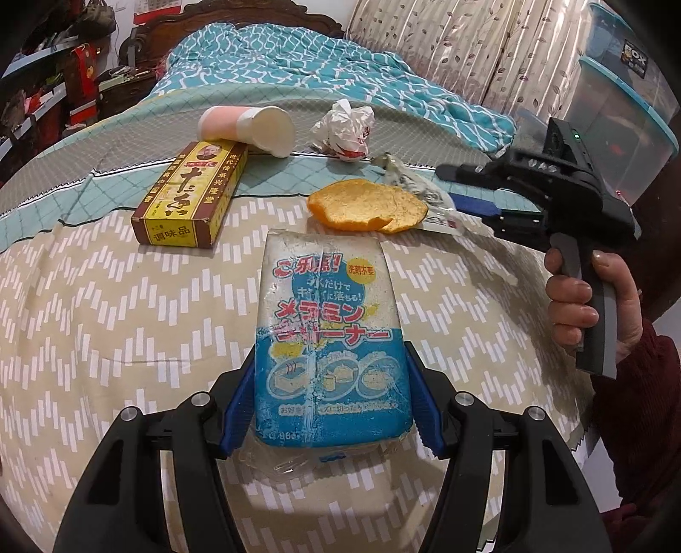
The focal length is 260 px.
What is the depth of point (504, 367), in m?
0.154
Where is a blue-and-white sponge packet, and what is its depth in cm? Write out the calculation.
Location: (330, 336)
Edge pixels: (255, 338), (404, 342)
Size in the image = sqrt((404 - 255)^2 + (342 - 338)^2) = 149 px
True size: about 5.8 cm
Depth = focal length * true size / size in the image = 260 * 5.8 / 149 = 10.1 cm
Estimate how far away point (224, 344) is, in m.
0.123
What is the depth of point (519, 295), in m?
0.206
